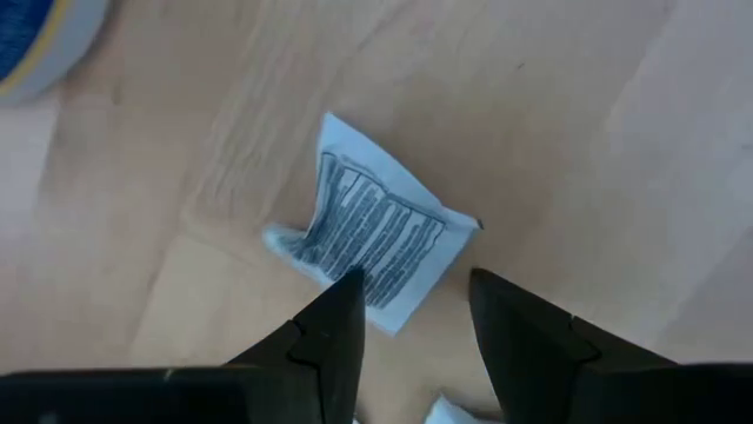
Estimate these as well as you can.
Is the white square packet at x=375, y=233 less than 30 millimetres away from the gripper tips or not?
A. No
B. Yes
B
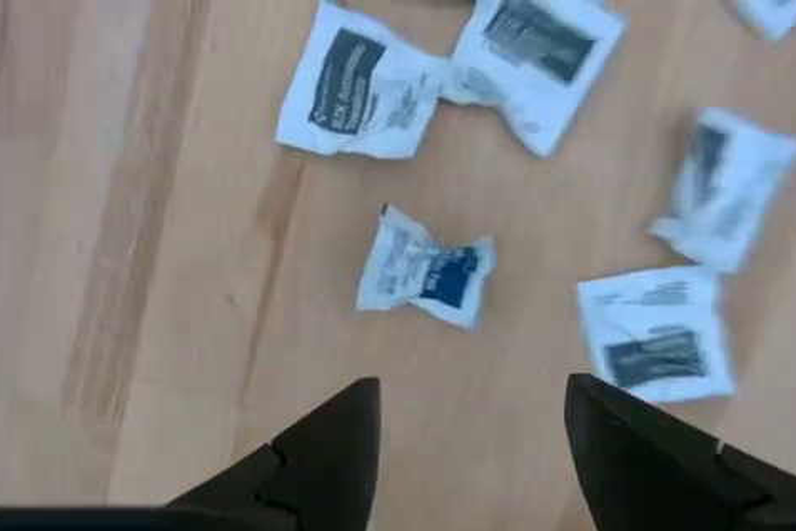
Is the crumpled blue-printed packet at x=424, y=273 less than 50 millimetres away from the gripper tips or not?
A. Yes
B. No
B
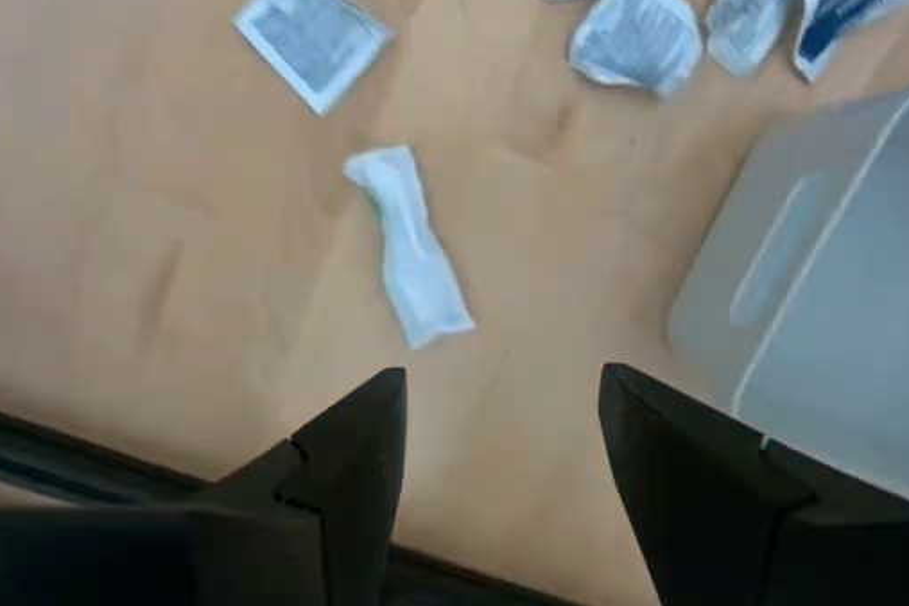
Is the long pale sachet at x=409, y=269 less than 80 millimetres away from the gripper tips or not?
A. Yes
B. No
B
